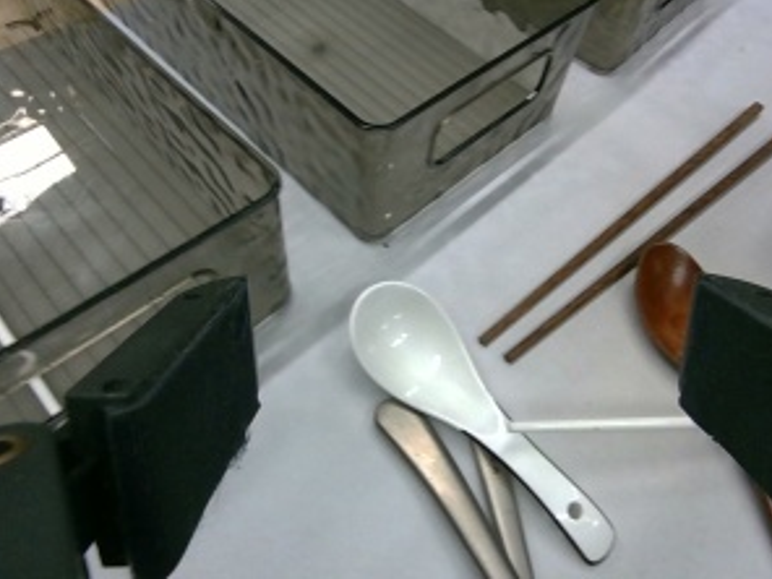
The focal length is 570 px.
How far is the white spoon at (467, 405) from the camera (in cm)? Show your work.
True size ≈ 13.4 cm
Edges: (359, 297), (608, 546)
Size in pixels = √((608 − 359)² + (546 − 297)²) = 352 px
Distance = focal length × true size / size in pixels = 570 × 13.4 / 352 = 21.7 cm
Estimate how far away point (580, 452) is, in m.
0.23
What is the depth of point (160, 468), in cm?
6.7
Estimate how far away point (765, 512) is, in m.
0.22
